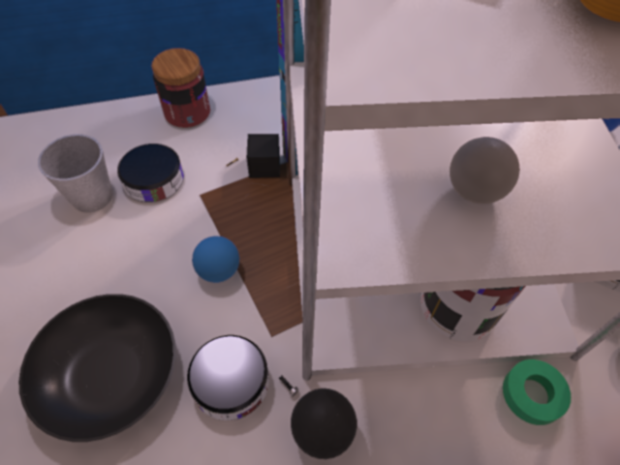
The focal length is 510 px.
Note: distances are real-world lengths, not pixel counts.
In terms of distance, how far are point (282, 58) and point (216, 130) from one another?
21.6 centimetres

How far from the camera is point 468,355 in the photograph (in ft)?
1.866

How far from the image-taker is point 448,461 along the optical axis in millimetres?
523

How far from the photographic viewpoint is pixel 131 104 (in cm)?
81.3

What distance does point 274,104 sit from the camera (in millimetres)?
818

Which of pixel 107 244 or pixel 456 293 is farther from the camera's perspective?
pixel 107 244

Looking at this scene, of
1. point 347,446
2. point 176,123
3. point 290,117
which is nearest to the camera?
point 347,446

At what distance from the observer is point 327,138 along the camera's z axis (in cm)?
49.3

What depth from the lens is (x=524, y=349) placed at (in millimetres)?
574

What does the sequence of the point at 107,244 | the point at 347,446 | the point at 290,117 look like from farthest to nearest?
the point at 107,244
the point at 290,117
the point at 347,446

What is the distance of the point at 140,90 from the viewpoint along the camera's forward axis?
1036 millimetres

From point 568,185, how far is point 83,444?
539 millimetres

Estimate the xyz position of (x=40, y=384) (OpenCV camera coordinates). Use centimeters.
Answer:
(-28.6, 16.1, 54.2)

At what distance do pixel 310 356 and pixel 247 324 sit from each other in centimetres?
12.4

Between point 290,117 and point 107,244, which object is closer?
point 290,117

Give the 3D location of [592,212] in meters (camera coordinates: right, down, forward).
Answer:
(0.247, -0.017, 0.447)

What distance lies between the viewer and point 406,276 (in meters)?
0.409

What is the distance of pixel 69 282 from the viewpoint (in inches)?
24.91

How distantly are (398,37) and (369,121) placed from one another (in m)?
0.057

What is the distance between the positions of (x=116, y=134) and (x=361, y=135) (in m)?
0.446

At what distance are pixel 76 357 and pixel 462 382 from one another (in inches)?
17.07

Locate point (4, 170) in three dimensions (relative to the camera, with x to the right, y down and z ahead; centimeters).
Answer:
(-43.8, -9.0, 73.3)

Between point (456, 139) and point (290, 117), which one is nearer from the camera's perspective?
point (456, 139)
